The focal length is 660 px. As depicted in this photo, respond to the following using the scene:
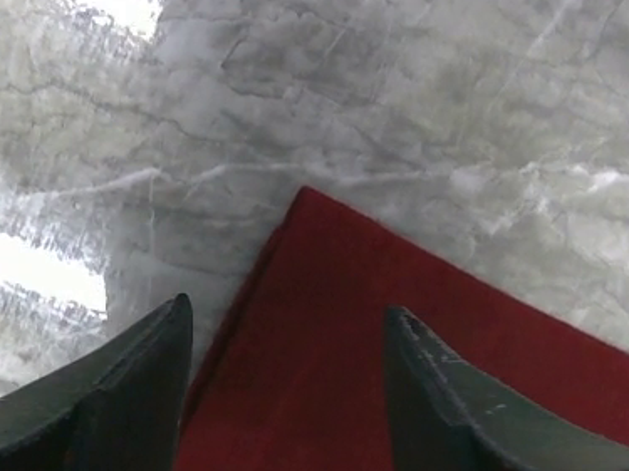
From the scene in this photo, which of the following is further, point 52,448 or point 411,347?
point 411,347

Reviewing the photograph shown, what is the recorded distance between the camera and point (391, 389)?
134 mm

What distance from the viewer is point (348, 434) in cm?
17.2

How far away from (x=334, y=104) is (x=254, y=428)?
3.29 inches

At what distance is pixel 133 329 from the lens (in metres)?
0.123

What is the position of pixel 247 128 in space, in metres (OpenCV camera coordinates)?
(-0.015, -0.024, 0.147)

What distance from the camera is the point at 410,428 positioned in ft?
0.353

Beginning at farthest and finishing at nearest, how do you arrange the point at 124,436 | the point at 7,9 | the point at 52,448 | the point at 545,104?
the point at 545,104
the point at 7,9
the point at 124,436
the point at 52,448

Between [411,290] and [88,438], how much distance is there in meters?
0.097

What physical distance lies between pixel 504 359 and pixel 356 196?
60 millimetres

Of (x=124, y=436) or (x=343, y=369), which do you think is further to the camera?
(x=343, y=369)

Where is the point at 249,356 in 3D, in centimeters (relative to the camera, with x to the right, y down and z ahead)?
(-1.6, 3.0, 16.2)

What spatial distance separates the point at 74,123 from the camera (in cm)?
14.2

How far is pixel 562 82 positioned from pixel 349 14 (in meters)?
0.053

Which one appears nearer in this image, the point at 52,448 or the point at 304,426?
the point at 52,448

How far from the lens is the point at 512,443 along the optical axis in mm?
74

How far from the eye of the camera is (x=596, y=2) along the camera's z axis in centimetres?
15.0

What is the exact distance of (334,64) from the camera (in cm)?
14.6

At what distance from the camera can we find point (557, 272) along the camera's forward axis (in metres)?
0.167

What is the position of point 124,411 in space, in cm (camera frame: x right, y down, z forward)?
(-2.8, 2.6, 9.7)

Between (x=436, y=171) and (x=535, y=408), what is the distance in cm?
7.7

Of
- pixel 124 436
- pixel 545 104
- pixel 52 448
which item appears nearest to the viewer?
pixel 52 448

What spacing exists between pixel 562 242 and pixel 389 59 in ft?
0.209
